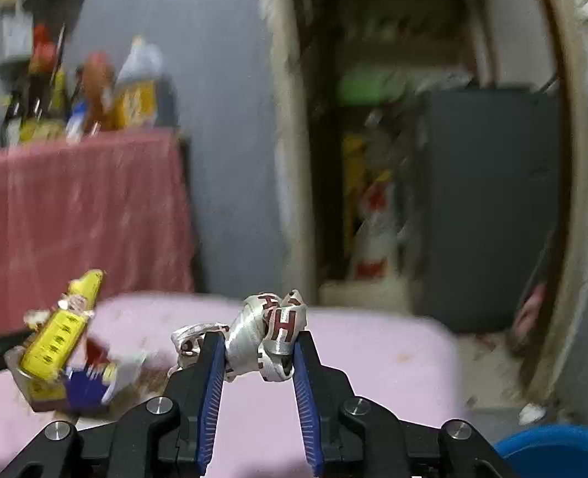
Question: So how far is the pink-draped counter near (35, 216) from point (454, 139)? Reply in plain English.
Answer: Just about 1.049 m.

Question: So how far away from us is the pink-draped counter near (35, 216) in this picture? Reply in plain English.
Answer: Somewhere near 0.349 m.

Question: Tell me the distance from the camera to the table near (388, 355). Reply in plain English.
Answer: It's roughly 0.296 m from the lens.

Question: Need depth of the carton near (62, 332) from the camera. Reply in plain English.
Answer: 0.129 m, roughly.

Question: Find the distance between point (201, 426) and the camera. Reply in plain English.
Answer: It's 0.074 m away.

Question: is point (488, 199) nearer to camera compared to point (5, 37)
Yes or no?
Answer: no

